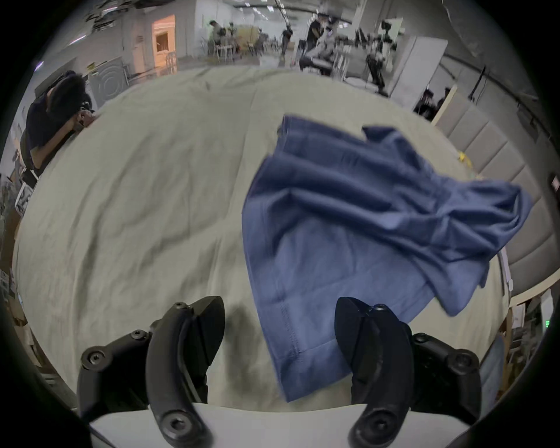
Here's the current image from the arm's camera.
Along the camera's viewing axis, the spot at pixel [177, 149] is eighteen centimetres out.
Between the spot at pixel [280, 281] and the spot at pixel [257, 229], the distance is five centimetres.
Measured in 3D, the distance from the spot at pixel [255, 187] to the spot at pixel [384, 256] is sixteen centimetres.
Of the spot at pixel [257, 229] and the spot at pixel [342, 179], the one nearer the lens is the spot at pixel [257, 229].
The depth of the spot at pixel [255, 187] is sixteen centimetres.
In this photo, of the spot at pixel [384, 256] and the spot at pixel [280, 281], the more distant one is the spot at pixel [384, 256].
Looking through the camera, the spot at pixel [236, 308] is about eleven centimetres away.
